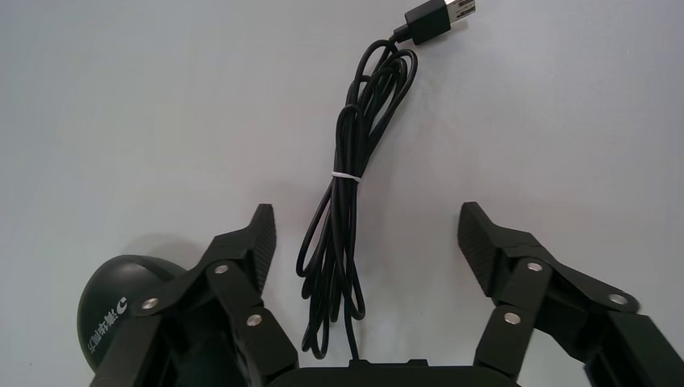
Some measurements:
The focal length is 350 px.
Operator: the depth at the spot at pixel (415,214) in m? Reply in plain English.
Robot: In this image, the depth of the spot at pixel (415,214) is roughly 0.162 m.
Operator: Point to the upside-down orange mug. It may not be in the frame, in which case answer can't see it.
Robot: can't see it
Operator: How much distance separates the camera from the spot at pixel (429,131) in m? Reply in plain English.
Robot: The camera depth at the spot at pixel (429,131) is 0.162 m.
